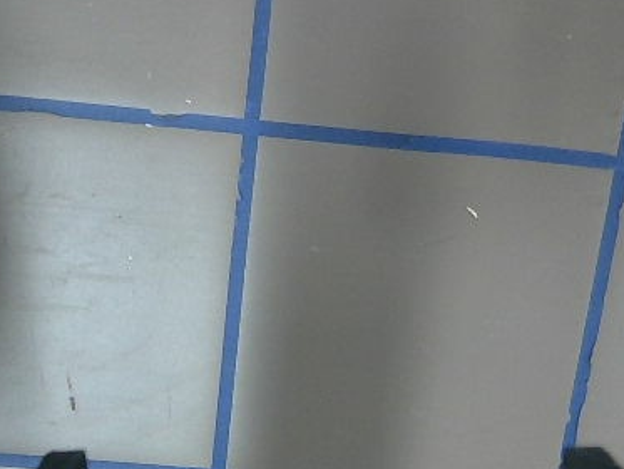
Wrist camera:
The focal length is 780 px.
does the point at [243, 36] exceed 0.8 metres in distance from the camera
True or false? false
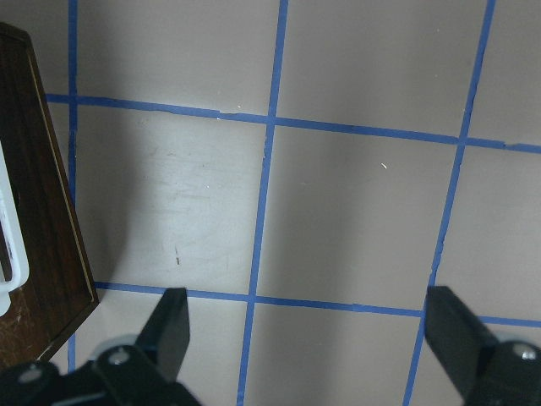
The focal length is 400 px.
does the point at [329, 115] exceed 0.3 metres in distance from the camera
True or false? true
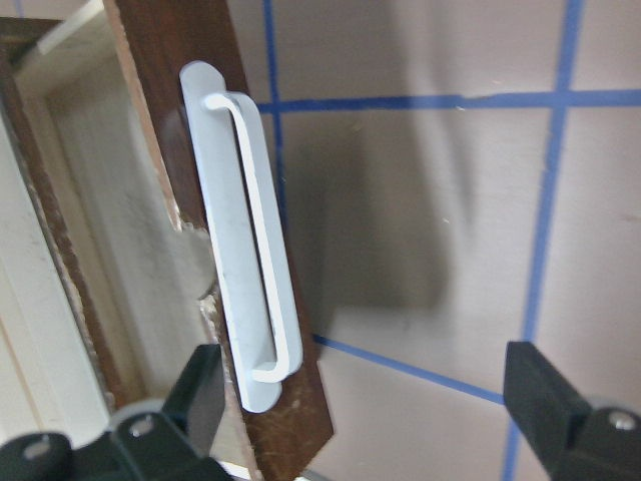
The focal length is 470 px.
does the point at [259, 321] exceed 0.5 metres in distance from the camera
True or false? false
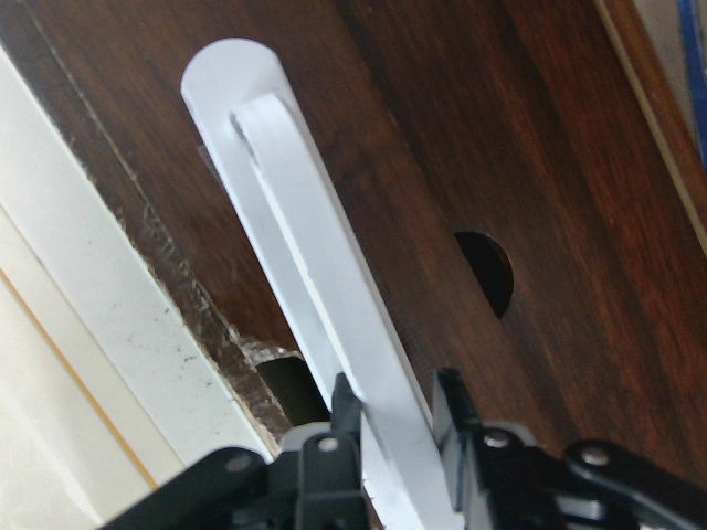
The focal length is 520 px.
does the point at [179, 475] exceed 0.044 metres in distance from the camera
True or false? true
